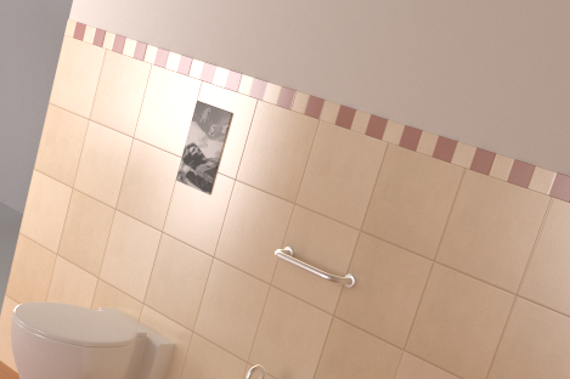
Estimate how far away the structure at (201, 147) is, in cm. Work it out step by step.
Opposite edges: (215, 107), (193, 187)
Real size ≈ 28.0 cm
Size in the image = √((215 - 193)² + (187 - 107)²) = 83 px
Focal length ≈ 1080 px
Distance = focal length × real size / size in the image = 1080 × 28.0 / 83 = 364.3 cm
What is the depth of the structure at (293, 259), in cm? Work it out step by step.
Opposite edges: (276, 249), (355, 284)
Real size ≈ 25.9 cm
Size in the image = √((355 - 276)² + (284 - 249)²) = 86 px
Distance = focal length × real size / size in the image = 1080 × 25.9 / 86 = 325.3 cm
